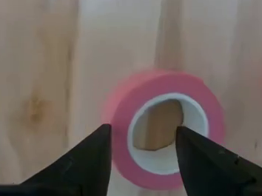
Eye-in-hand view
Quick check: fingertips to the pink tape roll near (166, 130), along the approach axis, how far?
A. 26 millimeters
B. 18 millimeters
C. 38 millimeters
C. 38 millimeters
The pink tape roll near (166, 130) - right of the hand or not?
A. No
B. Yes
B. Yes
